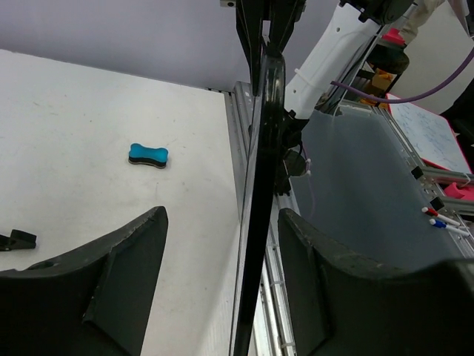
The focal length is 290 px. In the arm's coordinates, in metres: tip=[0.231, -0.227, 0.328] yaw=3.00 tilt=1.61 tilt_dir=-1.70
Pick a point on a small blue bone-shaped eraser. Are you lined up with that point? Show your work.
Small blue bone-shaped eraser: at (141, 155)
Where the gripper would land if lowered straight down: (157, 349)
Gap right in the image ≈ -0.089 m
Gap up in the image ≈ 0.316 m
Image right, in the arm's axes = (cos(yaw), sin(yaw)) = (cos(3.00), sin(3.00)) = (-0.990, 0.141)
Image up, in the arm's axes = (-sin(yaw), cos(yaw)) = (-0.141, -0.990)
Move = gap right · image right + gap up · image up = -0.089 · (-0.990, 0.141) + 0.316 · (-0.141, -0.990) = (0.044, -0.325) m
Target = tip + move = (0.231, -0.227) + (0.044, -0.325) = (0.275, -0.552) m
Length of the move = √(0.044² + (-0.325)²) = 0.328 m
Lined up (within 0.02 m)? 0.328 ≥ 0.02, so no
